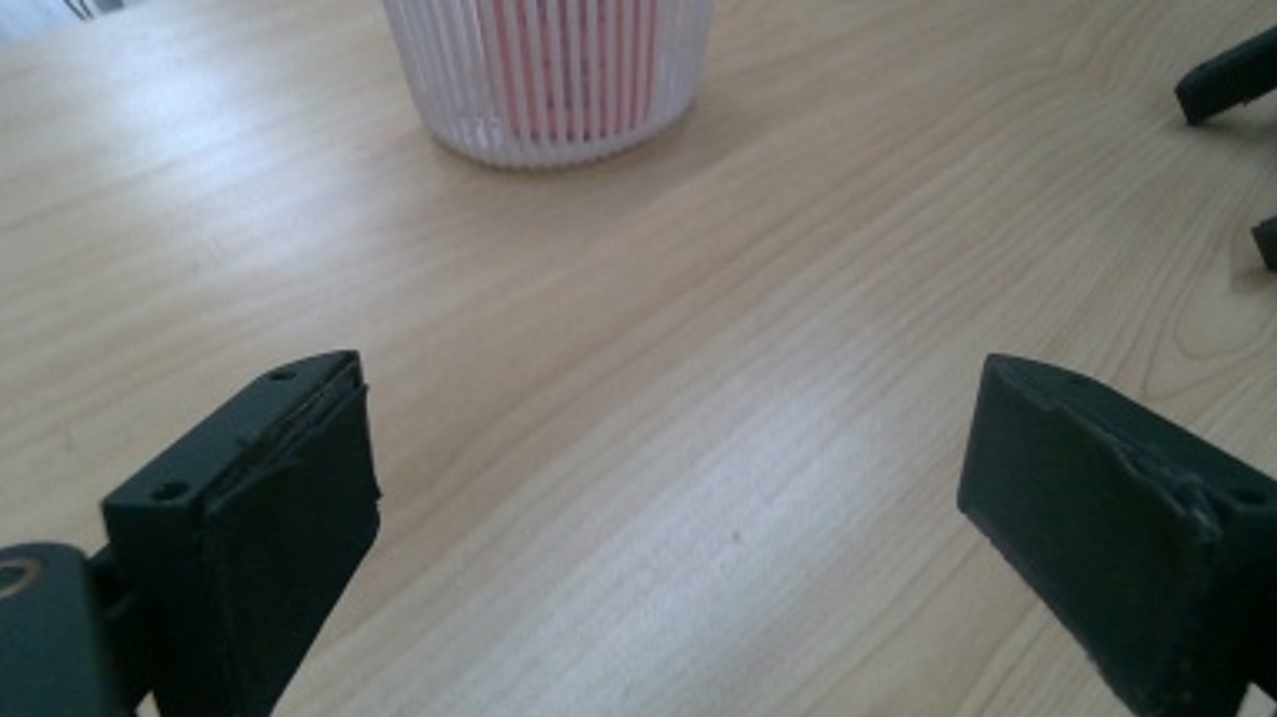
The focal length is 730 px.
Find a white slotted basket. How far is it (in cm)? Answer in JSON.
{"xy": [548, 78], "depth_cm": 26.3}
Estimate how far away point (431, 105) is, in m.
0.284
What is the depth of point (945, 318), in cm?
24.7
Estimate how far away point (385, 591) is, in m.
0.188
